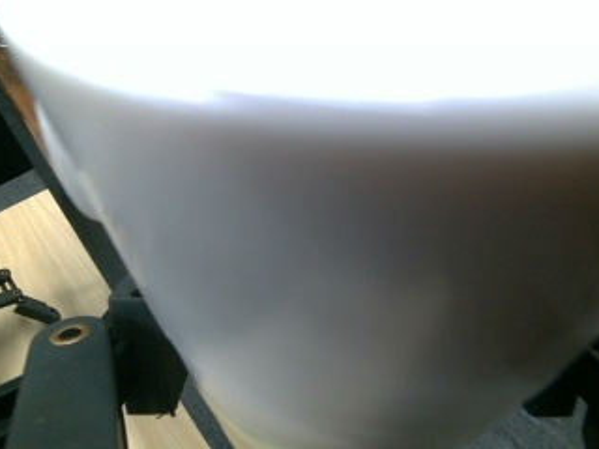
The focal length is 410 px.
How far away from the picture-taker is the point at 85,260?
46.5 cm

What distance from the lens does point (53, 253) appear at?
1.562 ft

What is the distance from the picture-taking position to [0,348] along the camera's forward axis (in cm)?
39.8

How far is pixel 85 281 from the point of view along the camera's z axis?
0.45m

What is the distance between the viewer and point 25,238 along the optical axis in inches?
19.45

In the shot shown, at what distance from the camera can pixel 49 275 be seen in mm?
454

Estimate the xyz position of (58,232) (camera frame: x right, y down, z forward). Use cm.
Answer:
(-29.7, 1.0, 49.7)

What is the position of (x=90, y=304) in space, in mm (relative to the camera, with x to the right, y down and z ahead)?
(-220, 84, 426)

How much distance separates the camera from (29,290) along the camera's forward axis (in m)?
0.44

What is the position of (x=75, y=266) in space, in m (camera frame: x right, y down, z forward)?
(-0.256, 0.048, 0.461)

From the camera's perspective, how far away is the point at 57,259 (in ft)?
1.54

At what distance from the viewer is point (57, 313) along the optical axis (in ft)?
1.31
